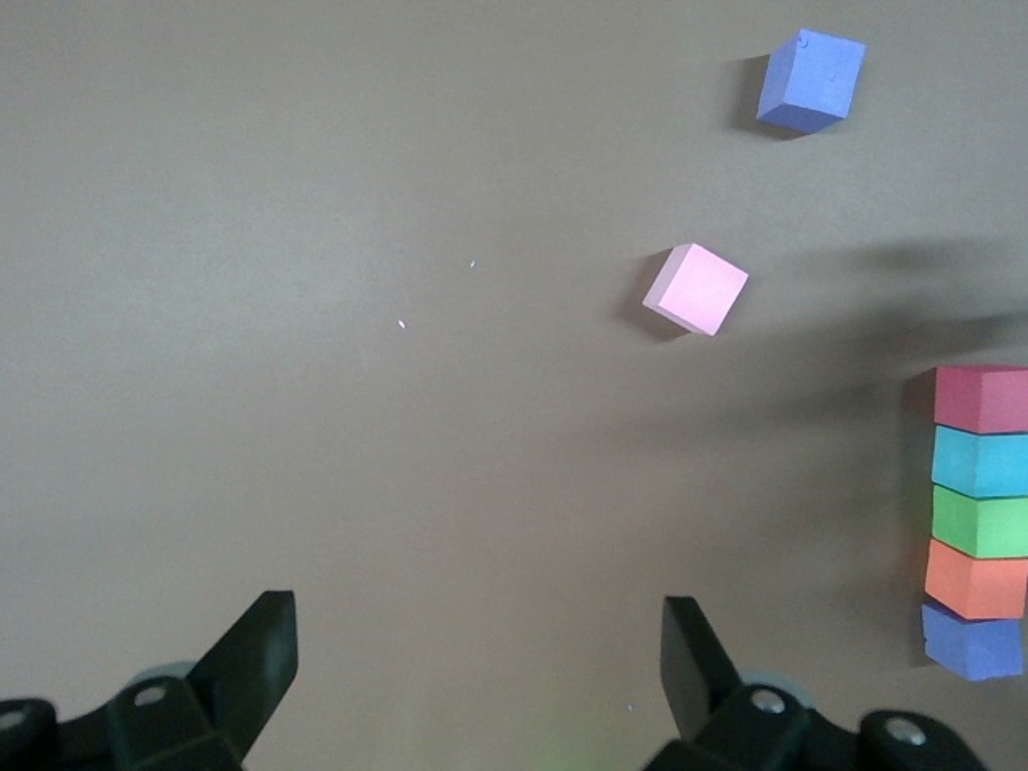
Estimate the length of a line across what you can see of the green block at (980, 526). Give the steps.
Actual size ≈ 5.9 cm
Endpoints: (980, 500), (980, 558)
Size in the image = 558 - 500 = 58 px
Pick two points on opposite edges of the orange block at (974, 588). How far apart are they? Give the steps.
Actual size ≈ 6.3 cm
Endpoints: (968, 619), (981, 560)
Size in the image = sqrt((981 - 968)^2 + (619 - 560)^2) = 60 px
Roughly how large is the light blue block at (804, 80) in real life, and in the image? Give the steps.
Actual size ≈ 7.8 cm
Endpoints: (766, 71), (853, 92)
Size in the image = sqrt((853 - 766)^2 + (92 - 71)^2) = 89 px
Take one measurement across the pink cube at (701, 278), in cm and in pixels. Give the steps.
Actual size ≈ 6.9 cm
Endpoints: (676, 323), (715, 254)
Size in the image = sqrt((715 - 676)^2 + (323 - 254)^2) = 79 px
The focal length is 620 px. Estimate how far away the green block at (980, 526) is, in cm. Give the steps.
Depth = focal length * actual size / size in the image = 620 * 5.9 / 58 = 63.1 cm
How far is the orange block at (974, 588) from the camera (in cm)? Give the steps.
Depth = focal length * actual size / size in the image = 620 * 6.3 / 60 = 65.1 cm
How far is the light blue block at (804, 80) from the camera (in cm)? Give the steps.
Depth = focal length * actual size / size in the image = 620 * 7.8 / 89 = 54.3 cm
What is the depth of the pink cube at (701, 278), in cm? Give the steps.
Depth = focal length * actual size / size in the image = 620 * 6.9 / 79 = 54.2 cm
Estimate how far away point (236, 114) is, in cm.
56.7
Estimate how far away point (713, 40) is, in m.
0.581
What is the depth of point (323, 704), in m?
0.661
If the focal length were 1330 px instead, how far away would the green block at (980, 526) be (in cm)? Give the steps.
Depth = focal length * actual size / size in the image = 1330 * 5.9 / 58 = 135.3 cm
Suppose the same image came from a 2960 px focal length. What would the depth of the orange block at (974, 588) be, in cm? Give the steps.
Depth = focal length * actual size / size in the image = 2960 * 6.3 / 60 = 310.8 cm
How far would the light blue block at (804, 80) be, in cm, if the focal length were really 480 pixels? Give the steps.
Depth = focal length * actual size / size in the image = 480 * 7.8 / 89 = 42.1 cm
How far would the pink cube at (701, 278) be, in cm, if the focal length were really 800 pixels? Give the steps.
Depth = focal length * actual size / size in the image = 800 * 6.9 / 79 = 69.9 cm
